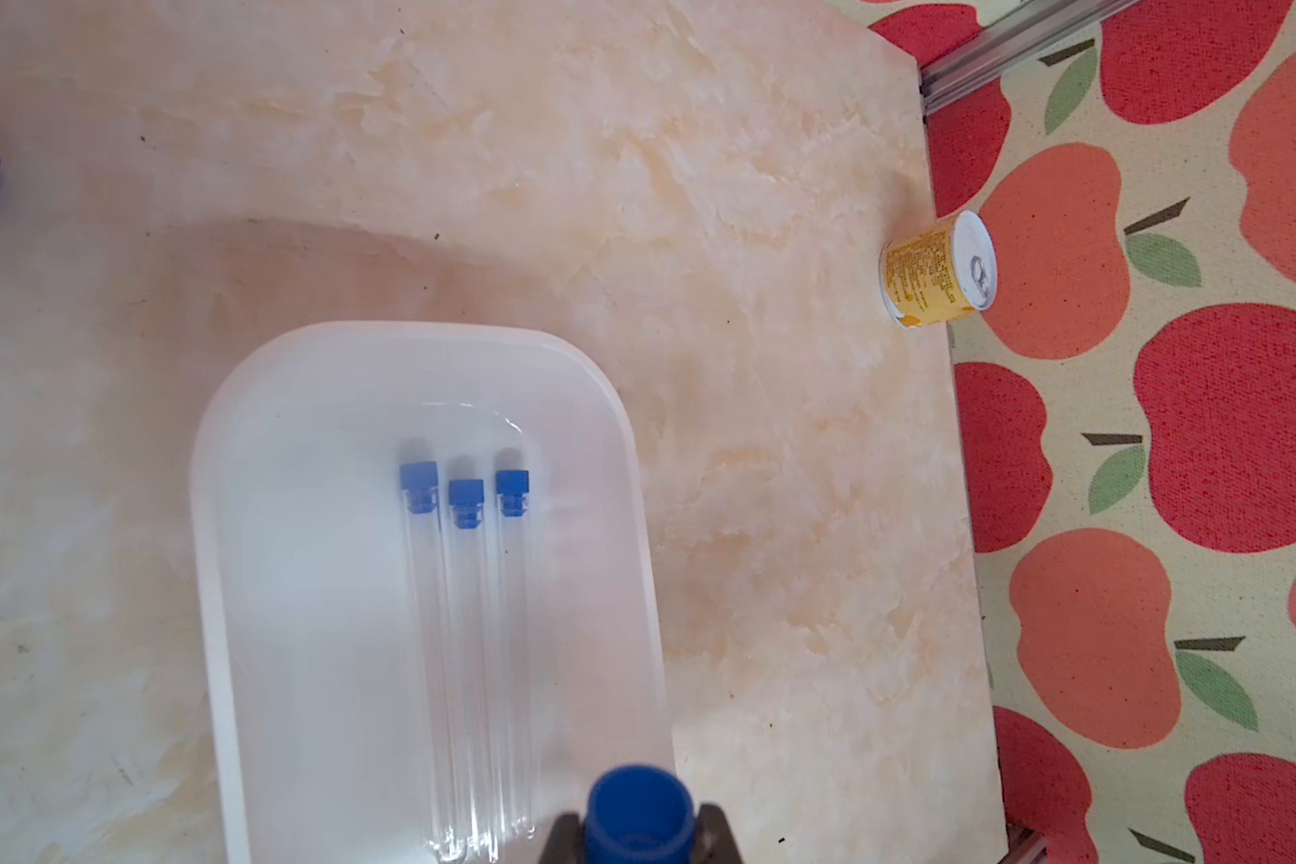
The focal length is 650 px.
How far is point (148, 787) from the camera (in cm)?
22.2
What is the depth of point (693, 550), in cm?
39.0
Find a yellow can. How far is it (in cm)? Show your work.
Position in the image: (934, 268)
Endpoints: (924, 231), (953, 318)
Apparent size = sqrt((953 - 924)**2 + (318 - 231)**2) = 92 px
Physical size ~ 7.0 cm
Depth = focal length * physical size / apparent size = 650 * 7.0 / 92 = 49.5 cm
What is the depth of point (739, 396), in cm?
42.7
